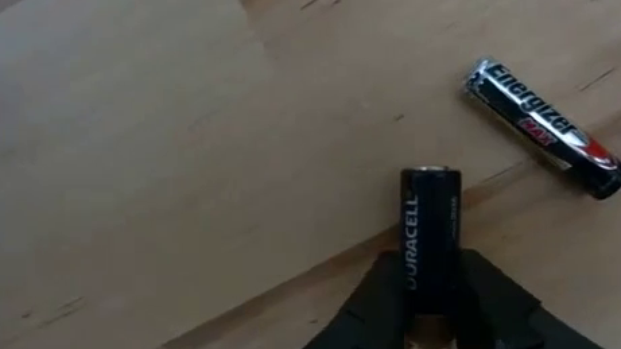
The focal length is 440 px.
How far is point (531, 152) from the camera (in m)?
0.106
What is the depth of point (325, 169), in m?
0.109
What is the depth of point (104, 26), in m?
0.107
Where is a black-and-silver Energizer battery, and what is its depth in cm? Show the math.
Location: (548, 127)
Edge pixels: (473, 69), (618, 188)
Apparent size = sqrt((618 - 473)^2 + (188 - 69)^2) = 188 px
True size: about 4.2 cm
Depth = focal length * true size / apparent size = 440 * 4.2 / 188 = 9.8 cm
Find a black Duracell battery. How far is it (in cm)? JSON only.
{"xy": [429, 227], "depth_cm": 9.6}
